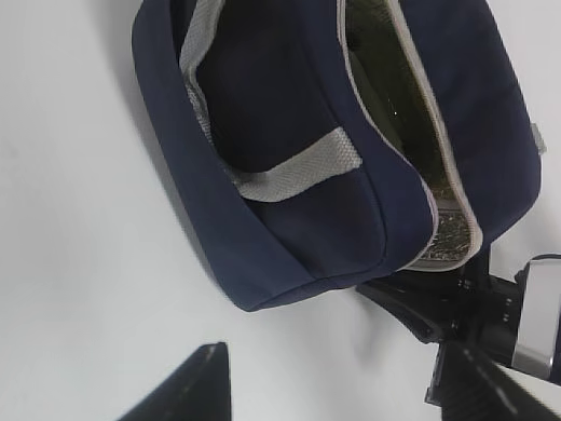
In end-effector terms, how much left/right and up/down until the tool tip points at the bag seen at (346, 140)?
Right 0.9 cm / up 3.1 cm.
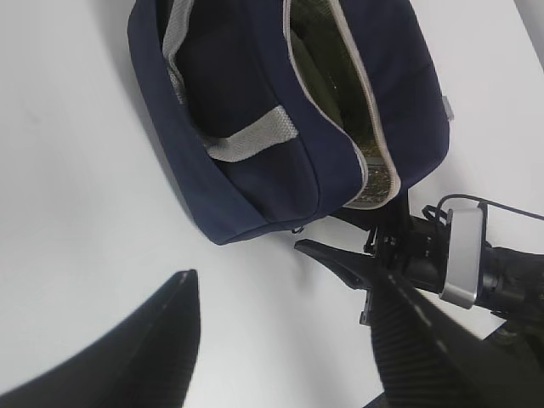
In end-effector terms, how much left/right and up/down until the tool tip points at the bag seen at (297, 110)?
Right 1.2 cm / up 3.1 cm.
